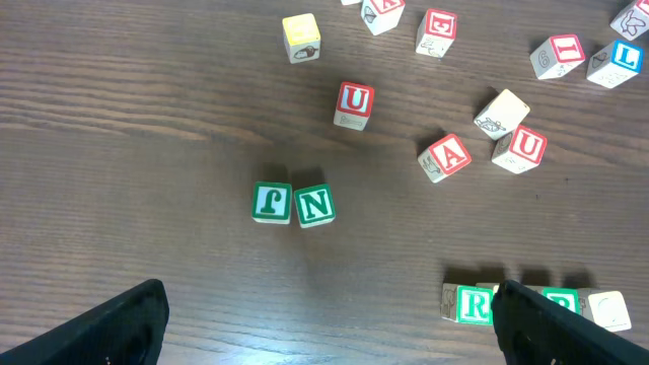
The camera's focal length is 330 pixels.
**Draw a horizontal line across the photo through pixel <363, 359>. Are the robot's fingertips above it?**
Yes.

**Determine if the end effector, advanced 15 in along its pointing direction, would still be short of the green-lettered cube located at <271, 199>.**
No.

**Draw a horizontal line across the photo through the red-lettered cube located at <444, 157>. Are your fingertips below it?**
Yes.

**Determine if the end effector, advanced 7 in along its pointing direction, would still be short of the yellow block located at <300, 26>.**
Yes.

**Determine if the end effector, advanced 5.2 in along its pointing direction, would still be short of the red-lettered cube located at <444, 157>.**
Yes.

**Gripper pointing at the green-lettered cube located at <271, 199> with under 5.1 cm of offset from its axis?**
No.

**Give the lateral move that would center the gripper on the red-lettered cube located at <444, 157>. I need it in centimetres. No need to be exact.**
Right by 10 cm.

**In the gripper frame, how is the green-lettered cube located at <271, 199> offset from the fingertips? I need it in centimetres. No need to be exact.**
Left by 4 cm, down by 6 cm, forward by 16 cm.

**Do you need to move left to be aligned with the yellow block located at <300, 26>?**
Yes.

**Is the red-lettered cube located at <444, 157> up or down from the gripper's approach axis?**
Down.

